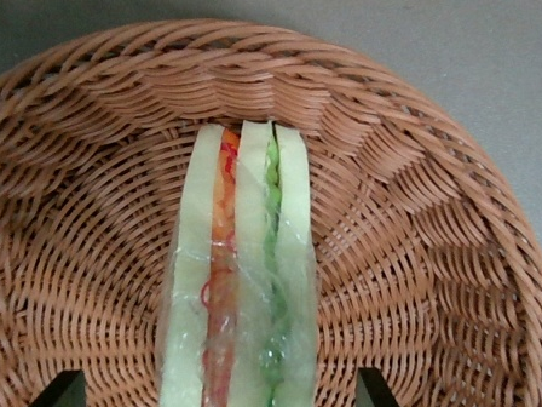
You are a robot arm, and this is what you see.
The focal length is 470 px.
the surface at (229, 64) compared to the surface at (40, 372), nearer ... The surface at (229, 64)
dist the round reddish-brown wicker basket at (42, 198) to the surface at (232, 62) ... 12 cm
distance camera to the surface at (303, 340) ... 16 cm
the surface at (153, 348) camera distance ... 24 cm
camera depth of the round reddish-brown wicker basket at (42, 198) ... 23 cm
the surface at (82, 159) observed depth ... 22 cm
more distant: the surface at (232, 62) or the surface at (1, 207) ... The surface at (1, 207)
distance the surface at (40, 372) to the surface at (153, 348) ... 6 cm
